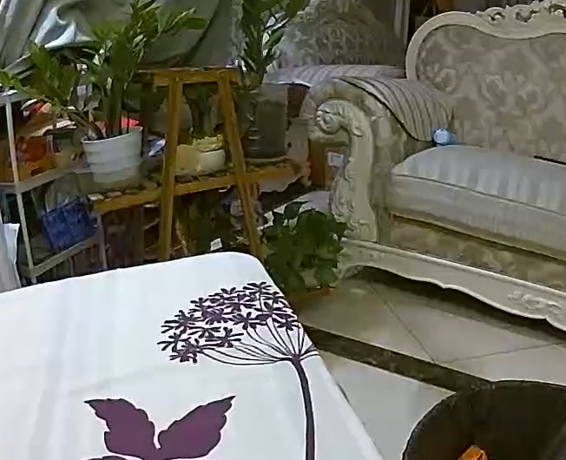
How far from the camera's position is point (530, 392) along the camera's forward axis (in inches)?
17.49

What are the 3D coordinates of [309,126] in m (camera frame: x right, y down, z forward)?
(0.082, -0.352, 1.772)

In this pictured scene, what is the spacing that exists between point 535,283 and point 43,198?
1.468 metres

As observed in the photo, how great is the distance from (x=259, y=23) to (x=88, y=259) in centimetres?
86.8

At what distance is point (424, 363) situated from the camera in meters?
1.418

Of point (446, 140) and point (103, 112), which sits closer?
point (103, 112)

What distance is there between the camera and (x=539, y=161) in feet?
5.619

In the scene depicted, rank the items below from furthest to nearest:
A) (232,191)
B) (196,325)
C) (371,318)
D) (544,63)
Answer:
(544,63)
(371,318)
(232,191)
(196,325)

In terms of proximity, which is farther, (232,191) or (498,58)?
(498,58)

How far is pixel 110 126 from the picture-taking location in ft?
4.323

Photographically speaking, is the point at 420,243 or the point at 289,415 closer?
the point at 289,415

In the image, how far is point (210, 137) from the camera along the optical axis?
4.474 ft

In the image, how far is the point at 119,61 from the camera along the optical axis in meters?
1.225

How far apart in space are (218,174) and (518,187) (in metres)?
0.851

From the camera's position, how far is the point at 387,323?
162.2 centimetres

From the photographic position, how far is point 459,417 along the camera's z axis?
429 mm

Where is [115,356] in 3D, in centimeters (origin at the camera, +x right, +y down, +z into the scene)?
(-12.5, 8.7, 37.3)

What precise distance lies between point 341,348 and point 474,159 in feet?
2.414

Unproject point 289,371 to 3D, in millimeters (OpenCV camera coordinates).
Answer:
(4, 93, 343)

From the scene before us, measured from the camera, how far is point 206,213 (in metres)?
1.476

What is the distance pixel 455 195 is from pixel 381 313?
0.449m

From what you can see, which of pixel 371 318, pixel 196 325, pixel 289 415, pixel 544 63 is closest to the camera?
pixel 289 415

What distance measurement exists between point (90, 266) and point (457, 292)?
1231 mm
